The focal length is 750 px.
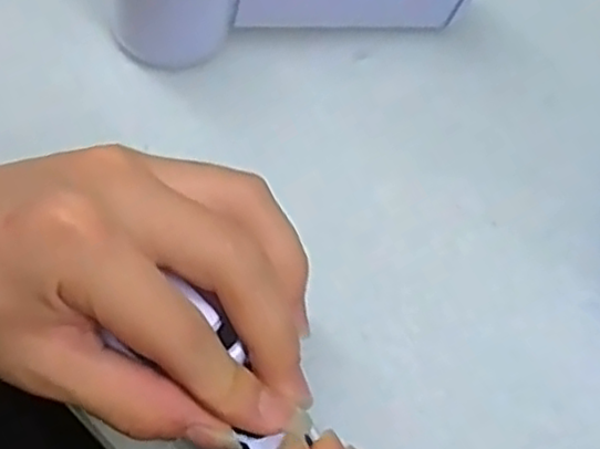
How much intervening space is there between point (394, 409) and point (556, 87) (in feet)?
0.538

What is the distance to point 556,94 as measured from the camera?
0.352 meters

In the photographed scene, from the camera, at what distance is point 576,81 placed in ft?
1.166

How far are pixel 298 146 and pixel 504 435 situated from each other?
0.140 m

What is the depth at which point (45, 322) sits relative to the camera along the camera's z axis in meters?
0.206

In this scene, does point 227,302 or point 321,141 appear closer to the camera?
point 227,302

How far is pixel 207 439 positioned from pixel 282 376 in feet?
0.099

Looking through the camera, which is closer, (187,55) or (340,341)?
(340,341)

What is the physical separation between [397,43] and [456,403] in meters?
0.161

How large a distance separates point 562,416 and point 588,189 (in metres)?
0.096

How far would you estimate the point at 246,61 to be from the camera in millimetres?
337

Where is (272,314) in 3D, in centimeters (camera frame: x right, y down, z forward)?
(-0.8, 2.7, 22.2)

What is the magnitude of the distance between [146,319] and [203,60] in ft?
0.542

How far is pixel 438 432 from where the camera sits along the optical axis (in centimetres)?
28.8

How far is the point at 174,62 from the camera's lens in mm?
331

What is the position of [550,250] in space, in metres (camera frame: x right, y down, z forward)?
(0.100, 0.011, 0.322)

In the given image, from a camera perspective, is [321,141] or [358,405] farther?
[321,141]

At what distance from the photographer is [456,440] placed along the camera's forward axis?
0.288 meters

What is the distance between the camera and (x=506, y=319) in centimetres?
30.9

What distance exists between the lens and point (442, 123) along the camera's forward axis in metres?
0.340

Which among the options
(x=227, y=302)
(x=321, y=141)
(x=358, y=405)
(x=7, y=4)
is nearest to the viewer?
(x=227, y=302)

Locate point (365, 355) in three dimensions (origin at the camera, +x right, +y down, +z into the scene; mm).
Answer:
(25, 51, 294)

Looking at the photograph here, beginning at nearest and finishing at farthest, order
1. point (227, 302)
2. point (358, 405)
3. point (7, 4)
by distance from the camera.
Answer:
point (227, 302), point (358, 405), point (7, 4)
